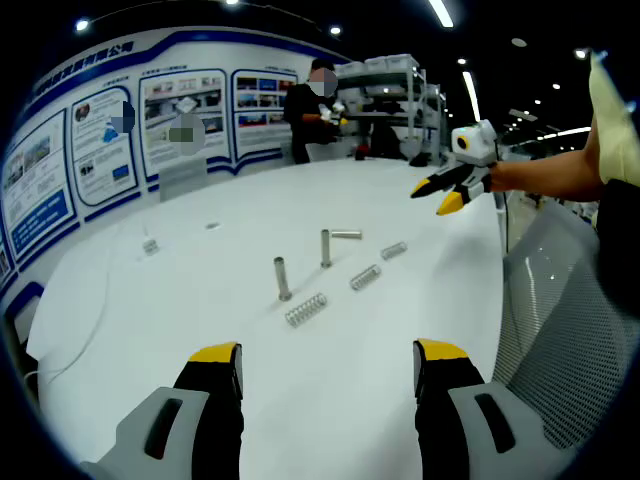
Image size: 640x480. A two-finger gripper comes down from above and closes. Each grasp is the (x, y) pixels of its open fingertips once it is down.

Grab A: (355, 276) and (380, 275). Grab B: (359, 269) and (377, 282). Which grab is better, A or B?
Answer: B

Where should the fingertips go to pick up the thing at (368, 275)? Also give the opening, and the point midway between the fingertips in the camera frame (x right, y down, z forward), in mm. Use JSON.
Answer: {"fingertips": [[357, 272], [374, 283]], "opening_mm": 33, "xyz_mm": [59, 45, 294]}

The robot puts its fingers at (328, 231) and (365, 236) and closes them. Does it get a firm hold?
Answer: Yes

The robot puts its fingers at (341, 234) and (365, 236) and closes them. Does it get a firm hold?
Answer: No

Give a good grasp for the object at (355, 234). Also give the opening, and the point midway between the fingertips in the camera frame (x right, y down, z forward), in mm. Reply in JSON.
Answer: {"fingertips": [[325, 230], [369, 238]], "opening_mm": 90, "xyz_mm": [44, -22, 412]}

